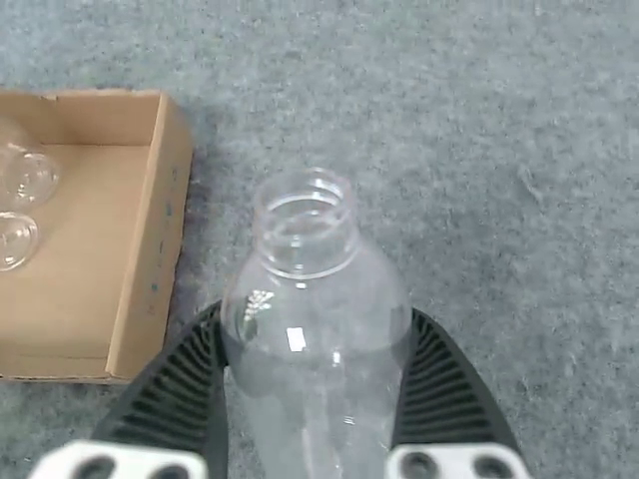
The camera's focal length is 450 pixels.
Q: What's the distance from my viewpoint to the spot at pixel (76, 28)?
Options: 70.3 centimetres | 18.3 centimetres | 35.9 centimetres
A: 35.9 centimetres
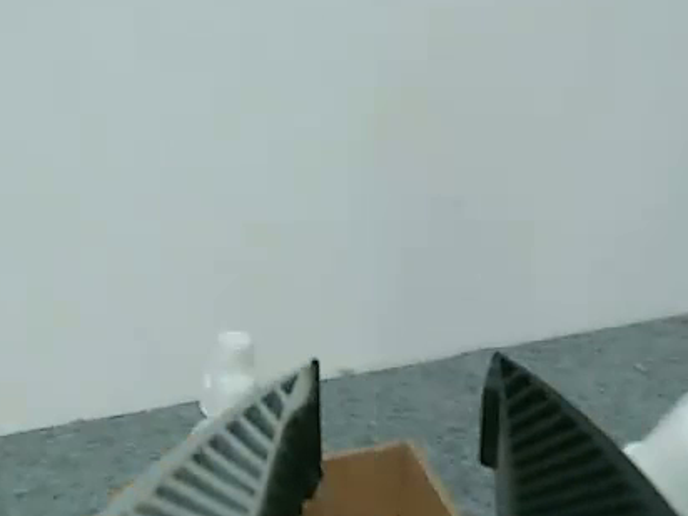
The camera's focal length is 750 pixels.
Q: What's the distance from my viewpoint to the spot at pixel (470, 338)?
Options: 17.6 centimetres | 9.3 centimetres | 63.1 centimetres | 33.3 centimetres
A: 63.1 centimetres
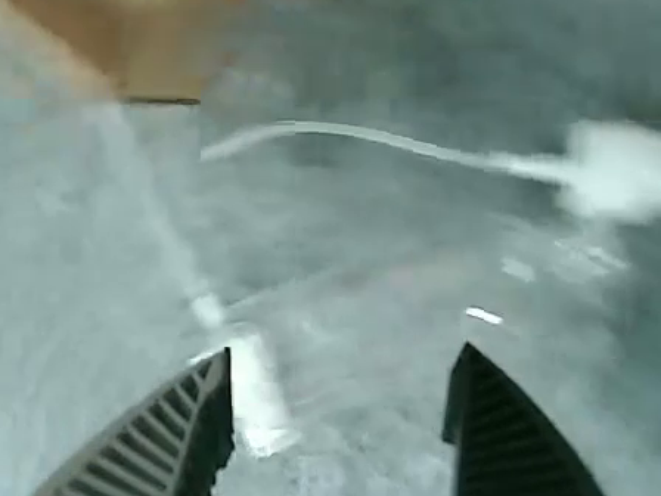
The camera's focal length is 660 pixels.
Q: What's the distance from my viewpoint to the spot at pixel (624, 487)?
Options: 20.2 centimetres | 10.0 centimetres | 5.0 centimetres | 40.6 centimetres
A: 20.2 centimetres
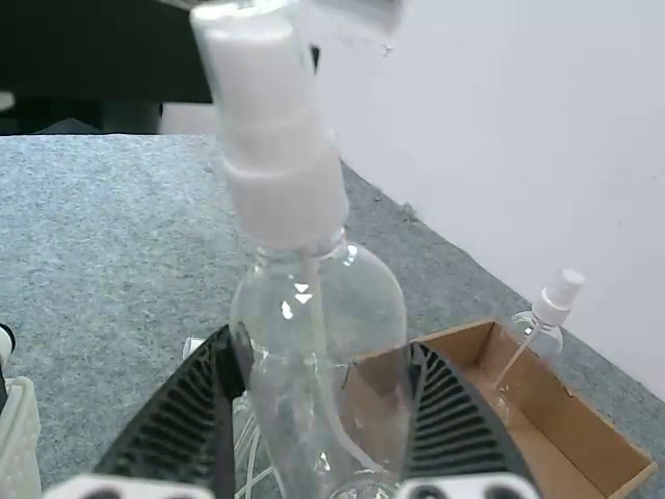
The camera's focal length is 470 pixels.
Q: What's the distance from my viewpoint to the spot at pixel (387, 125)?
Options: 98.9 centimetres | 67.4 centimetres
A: 67.4 centimetres
